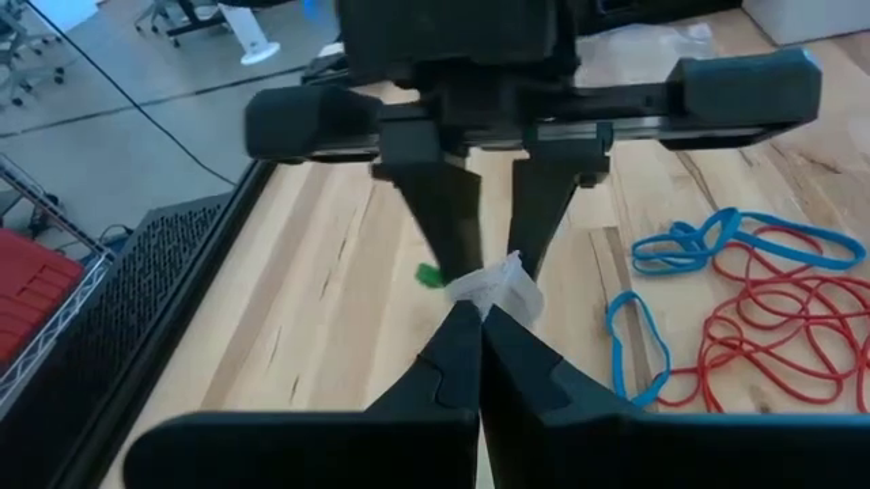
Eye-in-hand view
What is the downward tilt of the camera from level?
44°.
